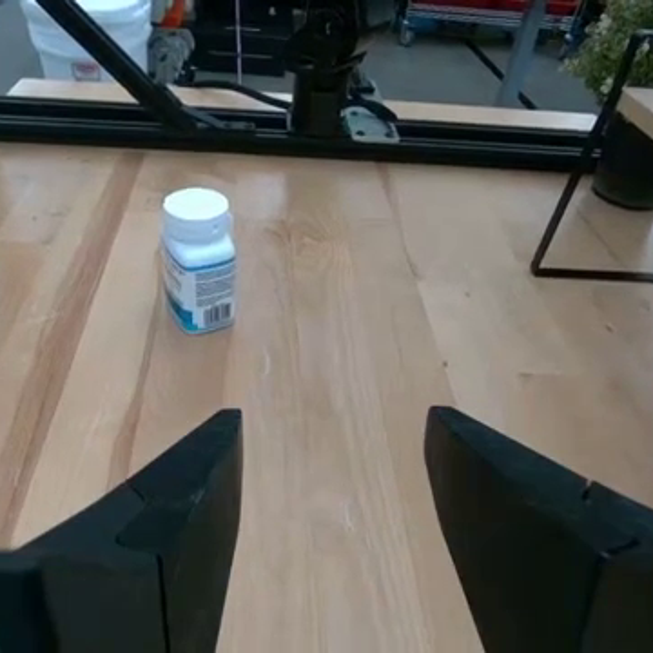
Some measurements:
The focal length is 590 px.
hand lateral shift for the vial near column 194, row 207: Left 2.4 inches
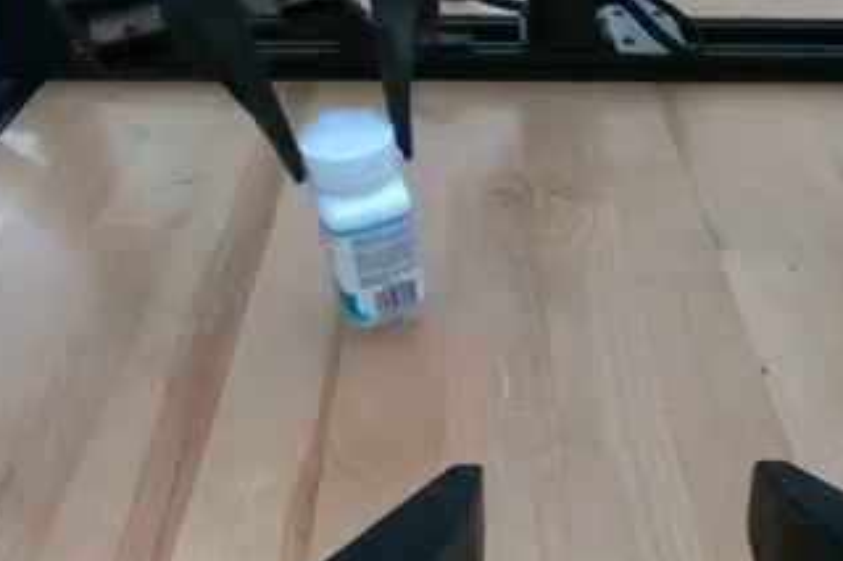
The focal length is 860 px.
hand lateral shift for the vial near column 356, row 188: Left 3.2 inches
